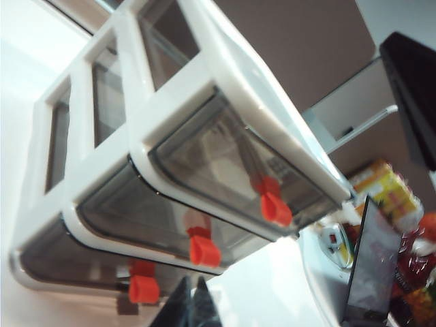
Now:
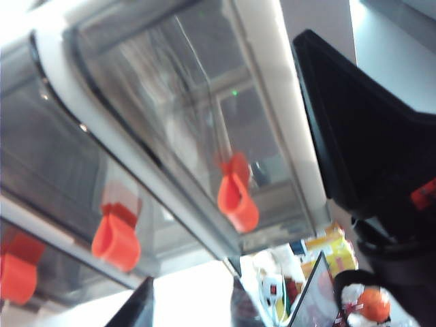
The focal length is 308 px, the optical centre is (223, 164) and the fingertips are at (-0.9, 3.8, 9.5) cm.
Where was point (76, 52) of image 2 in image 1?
[156, 158]
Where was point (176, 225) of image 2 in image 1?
[237, 228]
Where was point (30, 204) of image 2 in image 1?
[141, 242]
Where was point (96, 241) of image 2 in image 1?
[192, 255]
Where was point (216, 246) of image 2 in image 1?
[270, 234]
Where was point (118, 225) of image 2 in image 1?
[202, 241]
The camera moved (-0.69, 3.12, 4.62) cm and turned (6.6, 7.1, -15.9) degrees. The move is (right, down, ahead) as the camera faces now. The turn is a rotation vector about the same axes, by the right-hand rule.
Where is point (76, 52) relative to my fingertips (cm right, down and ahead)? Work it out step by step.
Match in image 1: (156, 158)
Lens distortion: small
With the camera's turn undone = (156, 158) rotated by (-6.6, -7.1, 15.9) degrees = (115, 169)
Disparity in y = 169 − 52 = 117 px
Pixels from centre = 169 − 164 = 5 px
Depth = (focal length × move down − pixels from centre × move ahead) / disparity = (308 × 3.12 − 5 × 4.62) / 117 = (960.96 − 23.1) / 117 = 937.86 / 117 = 8.0 cm
Right of the camera = (x − centre x) × depth / focal length = (76 − 223) × 8.0 / 308 = -3.8 cm
Down from the camera = (y − centre y) × depth / focal length = (52 − 164) × 8.0 / 308 = -2.9 cm
From the fingertips = (right, down, depth) − fingertips = (-3.8, -2.9, 8.0) − (-0.9, 3.8, 9.5) = (-2.9, -6.7, -1.5) cm
Between the fingers? no
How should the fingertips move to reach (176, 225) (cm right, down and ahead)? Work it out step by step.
Match in image 1: (237, 228)
Lens distortion: small
With the camera's turn undone = (237, 228) rotated by (-6.6, -7.1, 15.9) degrees = (175, 262)
Disparity in y = 262 − 225 = 37 px
Pixels from centre = 262 − 164 = 98 px
Depth = (focal length × move down − pixels from centre × move ahead) / disparity = (308 × 3.12 − 98 × 4.62) / 37 = (960.96 − 452.76) / 37 = 508.2 / 37 = 13.7 cm
Right of the camera = (x − centre x) × depth / focal length = (176 − 223) × 13.7 / 308 = -2.1 cm
Down from the camera = (y − centre y) × depth / focal length = (225 − 164) × 13.7 / 308 = 2.7 cm
From the fingertips = (right, down, depth) − fingertips = (-2.1, 2.7, 13.7) − (-0.9, 3.8, 9.5) = (-1.2, -1.1, 4.2) cm
Between the fingers? no
